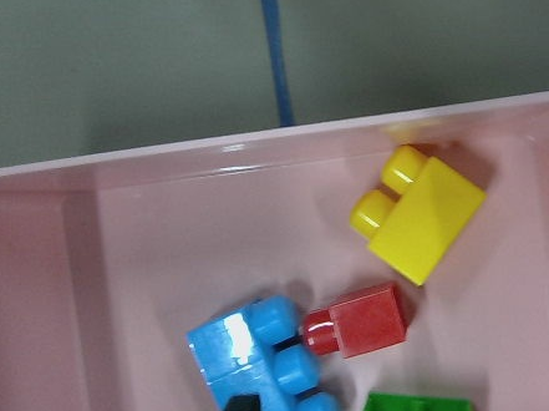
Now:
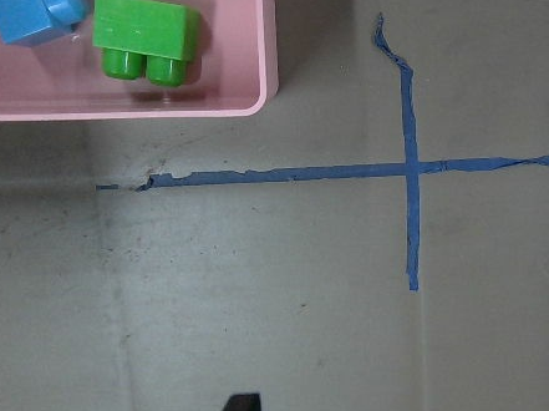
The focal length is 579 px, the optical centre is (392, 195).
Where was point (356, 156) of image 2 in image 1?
out of view
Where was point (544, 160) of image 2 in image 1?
out of view
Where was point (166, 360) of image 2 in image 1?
out of view
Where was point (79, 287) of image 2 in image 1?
out of view
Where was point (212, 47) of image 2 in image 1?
out of view
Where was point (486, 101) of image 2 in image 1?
out of view
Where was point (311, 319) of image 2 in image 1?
out of view
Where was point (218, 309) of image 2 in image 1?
out of view
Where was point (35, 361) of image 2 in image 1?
out of view
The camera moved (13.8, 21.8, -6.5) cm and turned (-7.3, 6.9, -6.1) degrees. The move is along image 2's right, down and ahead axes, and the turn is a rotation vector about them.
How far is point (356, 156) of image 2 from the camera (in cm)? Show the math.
Same point in image 1: out of view, so can't triangulate
Depth ≈ 46.0 cm
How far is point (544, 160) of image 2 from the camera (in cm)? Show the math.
Same point in image 1: out of view, so can't triangulate
Depth ≈ 46.4 cm
